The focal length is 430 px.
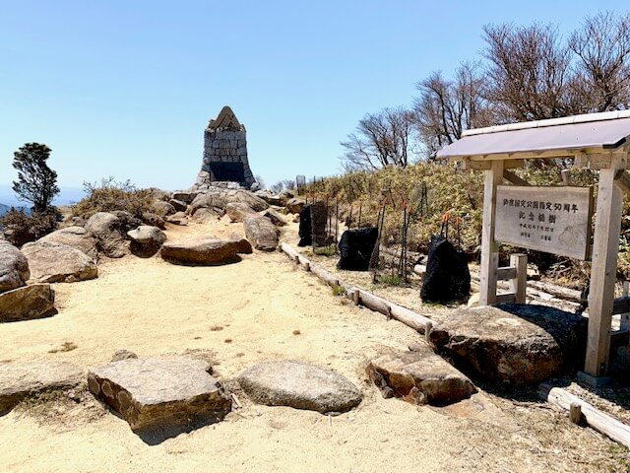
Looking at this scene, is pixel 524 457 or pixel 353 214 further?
pixel 353 214

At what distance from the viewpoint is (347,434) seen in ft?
10.5

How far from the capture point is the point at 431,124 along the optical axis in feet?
84.9

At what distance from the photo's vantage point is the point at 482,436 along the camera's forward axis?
308cm

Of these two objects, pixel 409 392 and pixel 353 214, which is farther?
pixel 353 214

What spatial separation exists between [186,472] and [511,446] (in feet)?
7.11

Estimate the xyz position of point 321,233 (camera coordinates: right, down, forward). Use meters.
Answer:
(0.16, -0.09, 10.83)

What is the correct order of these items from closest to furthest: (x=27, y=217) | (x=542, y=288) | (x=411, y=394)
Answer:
(x=411, y=394), (x=542, y=288), (x=27, y=217)

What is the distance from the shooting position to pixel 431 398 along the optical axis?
3.55m

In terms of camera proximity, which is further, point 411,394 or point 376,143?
point 376,143

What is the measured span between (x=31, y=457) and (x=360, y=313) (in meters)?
4.05

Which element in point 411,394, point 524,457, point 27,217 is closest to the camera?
point 524,457

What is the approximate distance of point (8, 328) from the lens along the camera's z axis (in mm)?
5402

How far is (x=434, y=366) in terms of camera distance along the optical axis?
379 cm

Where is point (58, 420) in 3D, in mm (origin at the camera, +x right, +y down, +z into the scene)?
(-2001, 1433, 3393)

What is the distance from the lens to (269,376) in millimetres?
3832

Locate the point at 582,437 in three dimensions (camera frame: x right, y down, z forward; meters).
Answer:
(1.88, 1.41, 3.05)

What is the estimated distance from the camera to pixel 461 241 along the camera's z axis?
29.1 ft

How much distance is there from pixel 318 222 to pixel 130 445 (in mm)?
8057

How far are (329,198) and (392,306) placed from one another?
11.2 m

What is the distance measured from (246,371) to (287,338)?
119 centimetres

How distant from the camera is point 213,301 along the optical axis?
22.3 feet

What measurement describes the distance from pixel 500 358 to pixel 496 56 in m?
13.4
